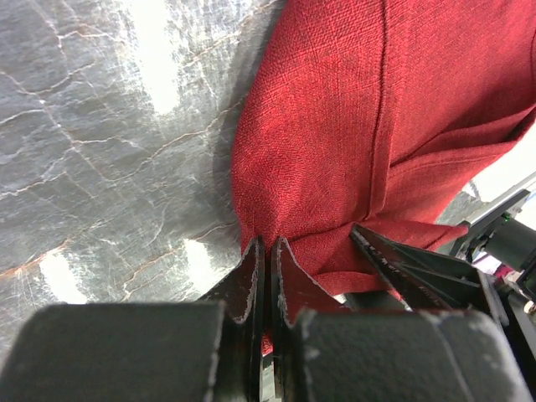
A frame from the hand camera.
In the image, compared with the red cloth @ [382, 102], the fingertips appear lower.
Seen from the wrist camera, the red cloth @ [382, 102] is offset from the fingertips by 2 inches to the right.
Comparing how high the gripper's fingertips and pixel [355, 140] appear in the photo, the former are lower.
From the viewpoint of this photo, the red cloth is 7 inches away.
